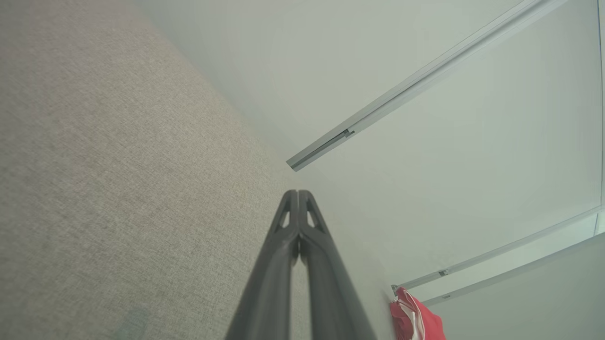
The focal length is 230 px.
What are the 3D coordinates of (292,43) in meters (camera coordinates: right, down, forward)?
(-0.030, -0.378, 0.628)

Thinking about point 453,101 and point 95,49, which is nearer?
point 95,49

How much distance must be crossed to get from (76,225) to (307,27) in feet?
2.164

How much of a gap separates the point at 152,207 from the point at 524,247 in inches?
53.76

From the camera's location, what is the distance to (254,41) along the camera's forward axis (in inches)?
24.46

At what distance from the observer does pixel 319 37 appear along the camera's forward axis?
24.52 inches

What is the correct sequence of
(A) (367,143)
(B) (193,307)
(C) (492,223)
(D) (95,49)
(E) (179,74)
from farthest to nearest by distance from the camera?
(C) (492,223) > (A) (367,143) > (E) (179,74) > (D) (95,49) > (B) (193,307)

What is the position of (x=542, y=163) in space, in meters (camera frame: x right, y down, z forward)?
(0.830, -0.058, 0.764)

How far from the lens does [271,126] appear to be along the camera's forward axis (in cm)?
76.3

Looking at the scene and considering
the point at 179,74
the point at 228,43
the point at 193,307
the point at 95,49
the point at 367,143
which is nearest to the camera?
the point at 193,307

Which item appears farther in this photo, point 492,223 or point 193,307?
point 492,223

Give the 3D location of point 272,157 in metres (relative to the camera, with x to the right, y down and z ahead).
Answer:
(-0.057, -0.044, 0.434)

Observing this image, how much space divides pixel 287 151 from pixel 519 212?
94.2 cm

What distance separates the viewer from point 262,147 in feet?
1.369

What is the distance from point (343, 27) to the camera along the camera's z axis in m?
0.611

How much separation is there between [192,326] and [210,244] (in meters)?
0.067

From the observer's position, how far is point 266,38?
2.026 feet

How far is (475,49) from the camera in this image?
0.589 meters

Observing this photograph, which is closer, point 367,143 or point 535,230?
point 367,143

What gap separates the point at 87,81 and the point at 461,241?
1.227 meters

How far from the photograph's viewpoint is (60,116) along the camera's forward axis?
160mm

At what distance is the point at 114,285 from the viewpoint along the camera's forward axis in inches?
5.53

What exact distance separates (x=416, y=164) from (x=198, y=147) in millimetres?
726
